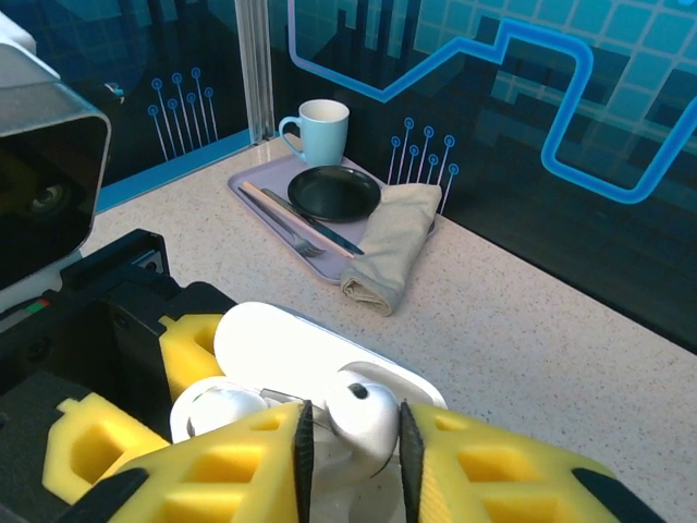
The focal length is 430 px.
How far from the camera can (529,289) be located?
0.596 meters

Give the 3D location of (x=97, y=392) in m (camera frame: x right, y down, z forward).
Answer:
(-0.078, 0.039, 0.131)

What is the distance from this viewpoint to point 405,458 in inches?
3.44

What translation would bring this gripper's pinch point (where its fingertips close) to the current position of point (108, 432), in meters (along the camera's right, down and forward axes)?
(-0.055, 0.002, 0.001)

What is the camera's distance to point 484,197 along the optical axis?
0.637 meters

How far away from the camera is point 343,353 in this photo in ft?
0.329

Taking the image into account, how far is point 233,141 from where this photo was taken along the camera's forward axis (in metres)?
0.861

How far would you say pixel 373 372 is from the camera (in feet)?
0.321

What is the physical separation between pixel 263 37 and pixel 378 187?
356 millimetres

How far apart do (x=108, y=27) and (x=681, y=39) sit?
0.706m

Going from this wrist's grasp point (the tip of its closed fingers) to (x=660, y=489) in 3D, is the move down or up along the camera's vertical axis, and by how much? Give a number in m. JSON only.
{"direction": "down", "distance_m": 0.184}

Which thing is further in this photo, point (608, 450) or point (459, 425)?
point (608, 450)

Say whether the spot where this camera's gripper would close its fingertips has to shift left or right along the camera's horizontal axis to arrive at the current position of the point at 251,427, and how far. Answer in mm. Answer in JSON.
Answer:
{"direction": "left", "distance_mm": 19}

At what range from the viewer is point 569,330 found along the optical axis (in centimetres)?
54.8

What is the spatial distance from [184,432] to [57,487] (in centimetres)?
2.4

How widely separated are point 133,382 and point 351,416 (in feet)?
0.283

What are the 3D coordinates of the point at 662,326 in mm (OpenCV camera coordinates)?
(409, 79, 552)

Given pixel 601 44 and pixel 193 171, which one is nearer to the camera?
pixel 601 44

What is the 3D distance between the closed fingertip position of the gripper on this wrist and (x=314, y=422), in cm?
0.9

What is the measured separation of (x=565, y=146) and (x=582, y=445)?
34.6 cm

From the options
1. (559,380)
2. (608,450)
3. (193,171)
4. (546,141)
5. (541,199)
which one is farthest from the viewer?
(193,171)

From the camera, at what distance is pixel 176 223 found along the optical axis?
0.645 metres

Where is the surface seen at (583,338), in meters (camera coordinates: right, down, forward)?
(0.298, 0.092, 0.540)

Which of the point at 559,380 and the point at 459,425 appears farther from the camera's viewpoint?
the point at 559,380

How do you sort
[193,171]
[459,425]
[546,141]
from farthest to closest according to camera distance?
[193,171]
[546,141]
[459,425]

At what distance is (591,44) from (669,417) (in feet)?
1.375

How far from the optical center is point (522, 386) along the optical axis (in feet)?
1.591
